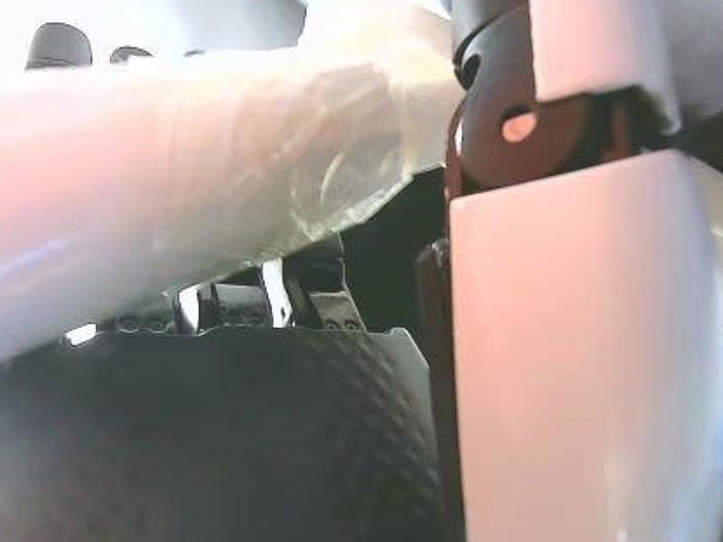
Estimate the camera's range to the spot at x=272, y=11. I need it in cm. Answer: 47.1 cm
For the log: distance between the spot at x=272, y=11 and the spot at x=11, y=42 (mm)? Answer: 204 mm
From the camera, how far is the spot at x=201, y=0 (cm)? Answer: 43.6 cm
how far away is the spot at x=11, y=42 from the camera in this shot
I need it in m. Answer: 0.385 m
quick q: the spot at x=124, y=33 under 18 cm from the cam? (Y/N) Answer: N
